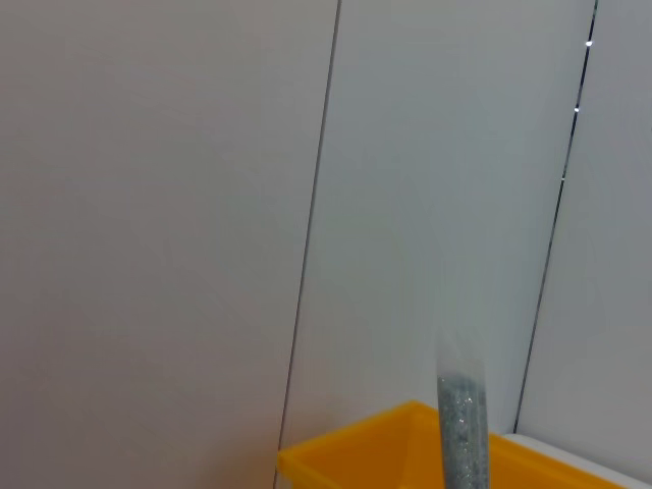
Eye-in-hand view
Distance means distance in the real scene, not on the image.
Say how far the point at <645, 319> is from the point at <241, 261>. About 474 mm.
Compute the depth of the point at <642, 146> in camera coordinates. About 633 mm.
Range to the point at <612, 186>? About 651 mm.
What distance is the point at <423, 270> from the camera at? About 502 mm.
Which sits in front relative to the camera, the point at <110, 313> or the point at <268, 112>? The point at <110, 313>.
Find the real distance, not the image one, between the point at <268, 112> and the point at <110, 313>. About 137 mm.
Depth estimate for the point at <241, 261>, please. About 354 mm.
